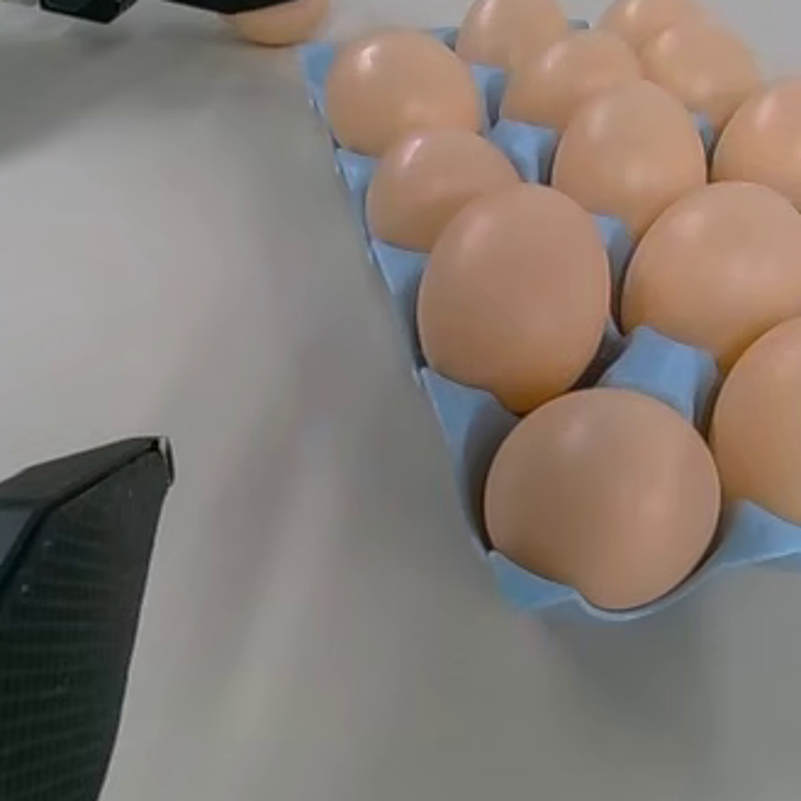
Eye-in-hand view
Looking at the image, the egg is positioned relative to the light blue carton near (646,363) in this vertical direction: down.
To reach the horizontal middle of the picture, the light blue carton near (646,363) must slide left.
